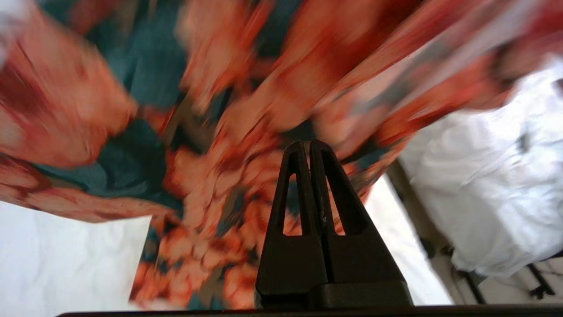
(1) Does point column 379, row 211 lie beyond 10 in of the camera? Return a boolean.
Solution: true
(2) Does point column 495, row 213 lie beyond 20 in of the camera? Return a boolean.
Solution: true
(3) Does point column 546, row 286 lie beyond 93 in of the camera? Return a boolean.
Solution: false
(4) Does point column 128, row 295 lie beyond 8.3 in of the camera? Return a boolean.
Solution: true
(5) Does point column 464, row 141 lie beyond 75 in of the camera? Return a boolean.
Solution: false
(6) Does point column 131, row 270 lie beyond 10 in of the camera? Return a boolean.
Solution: true
